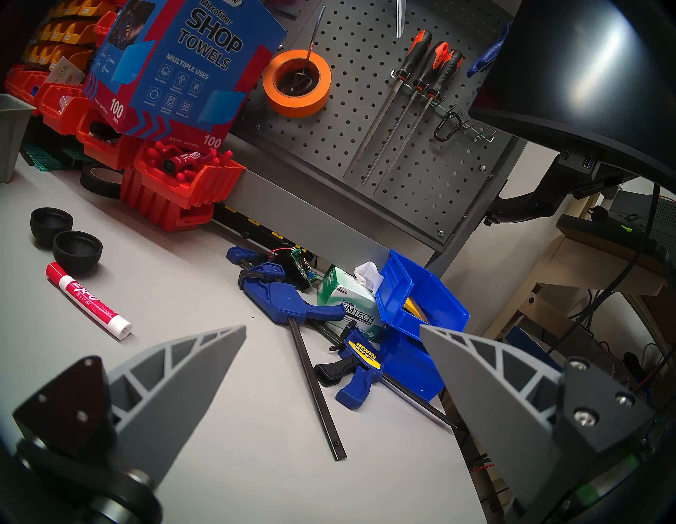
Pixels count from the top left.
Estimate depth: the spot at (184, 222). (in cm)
Around 44 cm.
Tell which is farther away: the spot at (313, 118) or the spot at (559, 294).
The spot at (559, 294).
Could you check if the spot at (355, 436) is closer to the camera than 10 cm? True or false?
False.
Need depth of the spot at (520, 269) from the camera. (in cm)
Around 65 cm.
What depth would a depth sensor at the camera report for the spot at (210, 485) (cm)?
Around 15 cm.
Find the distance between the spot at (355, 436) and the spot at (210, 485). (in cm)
Around 16 cm.
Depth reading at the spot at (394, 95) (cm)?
Around 44 cm.
